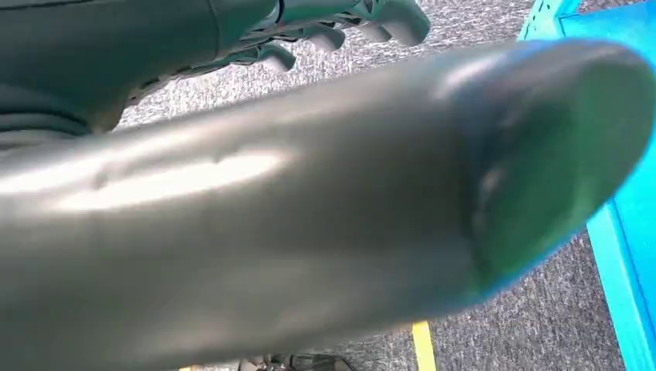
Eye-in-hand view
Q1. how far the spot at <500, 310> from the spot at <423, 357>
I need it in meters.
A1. 0.125 m

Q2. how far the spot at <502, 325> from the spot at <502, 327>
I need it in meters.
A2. 0.002 m

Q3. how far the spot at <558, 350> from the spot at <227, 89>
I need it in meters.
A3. 0.656 m

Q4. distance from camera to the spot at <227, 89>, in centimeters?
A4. 61.4 cm

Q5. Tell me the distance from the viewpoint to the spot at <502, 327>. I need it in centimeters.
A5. 44.6 cm

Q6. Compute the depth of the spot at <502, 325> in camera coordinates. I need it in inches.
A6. 17.6 in

